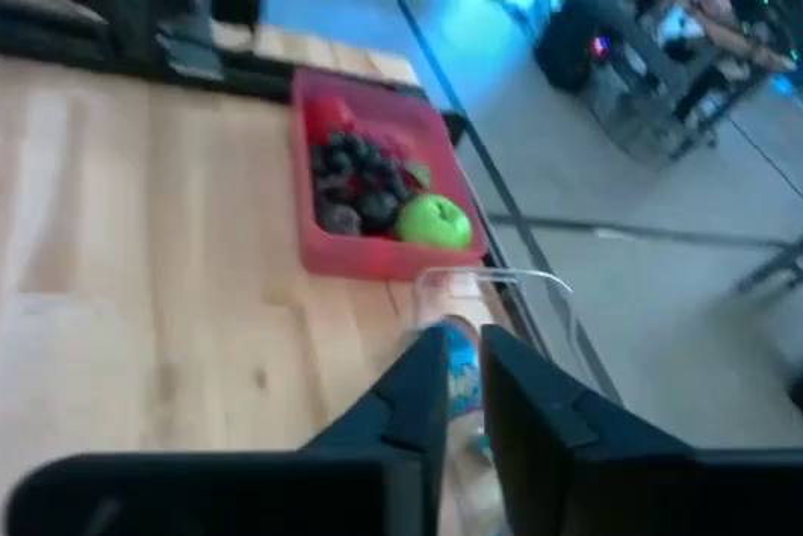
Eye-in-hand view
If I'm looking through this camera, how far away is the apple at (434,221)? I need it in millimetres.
494 mm
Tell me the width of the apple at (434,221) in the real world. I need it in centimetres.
7.3 cm
